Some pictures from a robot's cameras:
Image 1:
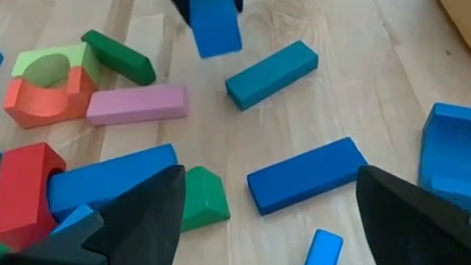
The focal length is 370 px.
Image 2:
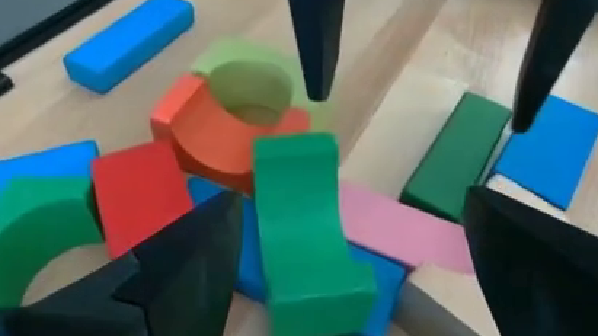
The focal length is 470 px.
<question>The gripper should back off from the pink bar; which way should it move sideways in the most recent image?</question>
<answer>Left.</answer>
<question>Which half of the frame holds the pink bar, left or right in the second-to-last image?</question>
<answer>Left.</answer>
